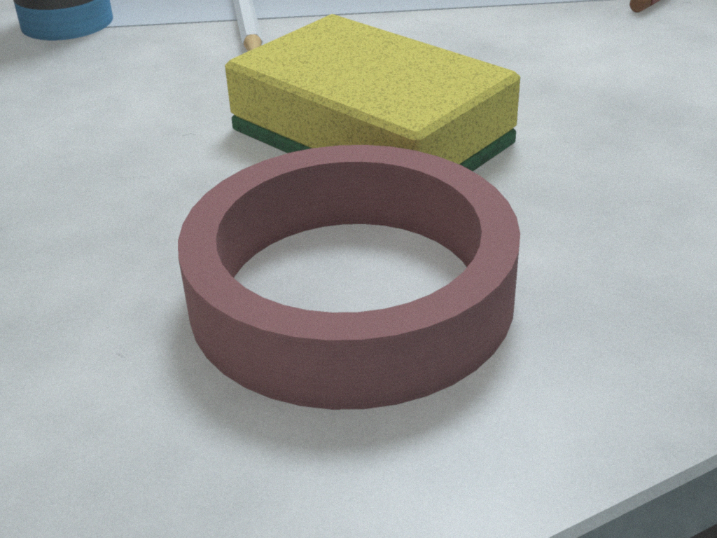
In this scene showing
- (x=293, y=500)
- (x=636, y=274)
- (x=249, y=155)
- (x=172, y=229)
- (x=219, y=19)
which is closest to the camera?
(x=293, y=500)

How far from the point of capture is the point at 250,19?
440 mm

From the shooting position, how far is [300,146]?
13.80 inches

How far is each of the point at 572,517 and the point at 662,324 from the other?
7.7cm

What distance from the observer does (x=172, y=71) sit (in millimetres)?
419

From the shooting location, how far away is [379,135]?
31.8 cm

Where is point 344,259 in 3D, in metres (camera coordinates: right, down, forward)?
(-0.004, -0.003, 0.303)

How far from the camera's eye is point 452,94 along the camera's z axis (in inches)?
12.96

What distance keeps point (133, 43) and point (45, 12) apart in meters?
0.042

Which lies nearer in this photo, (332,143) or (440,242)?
(440,242)

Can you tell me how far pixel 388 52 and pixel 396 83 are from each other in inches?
1.05

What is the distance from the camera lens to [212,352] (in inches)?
10.29

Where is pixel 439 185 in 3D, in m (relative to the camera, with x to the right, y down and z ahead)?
(0.025, -0.026, 0.295)

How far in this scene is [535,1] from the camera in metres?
0.470

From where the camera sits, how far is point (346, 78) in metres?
0.342

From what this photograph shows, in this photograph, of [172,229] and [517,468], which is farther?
[172,229]

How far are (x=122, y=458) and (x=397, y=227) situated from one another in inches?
4.80
